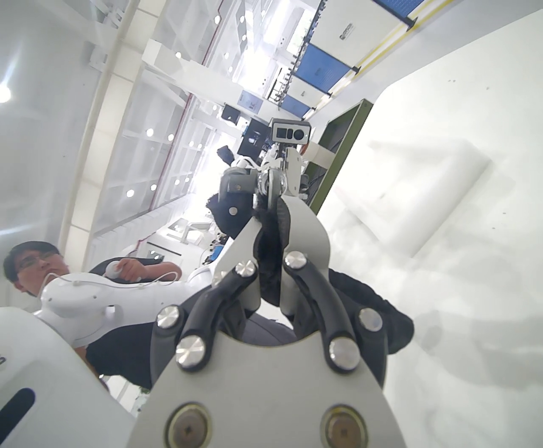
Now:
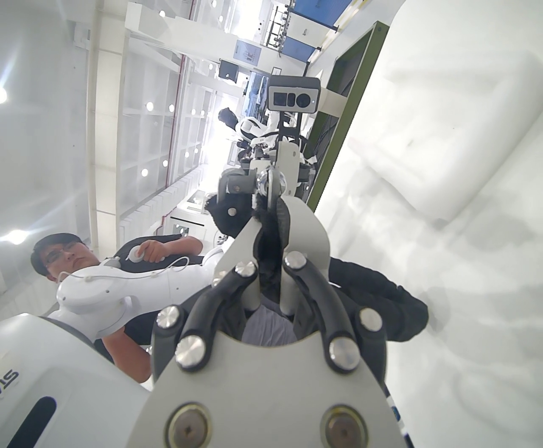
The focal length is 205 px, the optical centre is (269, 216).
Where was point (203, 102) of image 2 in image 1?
[202, 136]
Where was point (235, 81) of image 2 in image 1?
[235, 124]
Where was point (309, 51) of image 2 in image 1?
[305, 110]
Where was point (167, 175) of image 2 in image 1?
[153, 199]
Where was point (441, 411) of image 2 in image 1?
[405, 419]
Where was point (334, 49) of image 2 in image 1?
[326, 112]
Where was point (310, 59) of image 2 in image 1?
[305, 116]
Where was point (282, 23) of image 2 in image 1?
[284, 82]
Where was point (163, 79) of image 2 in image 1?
[167, 111]
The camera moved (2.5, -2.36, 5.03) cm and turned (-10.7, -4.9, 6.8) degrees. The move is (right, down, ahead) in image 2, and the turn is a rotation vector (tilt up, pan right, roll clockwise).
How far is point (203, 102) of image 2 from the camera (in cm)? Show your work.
Same point in image 1: (202, 136)
Lens distortion: small
With the camera's turn undone = (202, 136) rotated by (10.7, 4.9, -6.8) degrees = (204, 99)
Disparity in y = 99 - 102 = -3 px, too small to triangulate
Estimated depth ~ 629.1 cm
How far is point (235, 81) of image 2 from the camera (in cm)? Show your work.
Same point in image 1: (235, 124)
Lens distortion: small
With the camera's turn undone = (235, 124) rotated by (10.7, 4.9, -6.8) degrees = (236, 79)
Disparity in y = 79 - 81 = -2 px, too small to triangulate
Estimated depth ~ 550.3 cm
